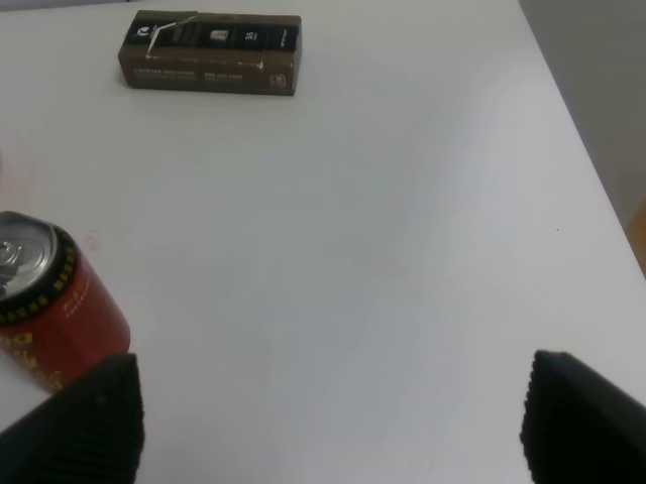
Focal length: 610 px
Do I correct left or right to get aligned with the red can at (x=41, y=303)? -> left
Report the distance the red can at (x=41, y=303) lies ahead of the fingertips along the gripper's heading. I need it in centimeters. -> 17.3
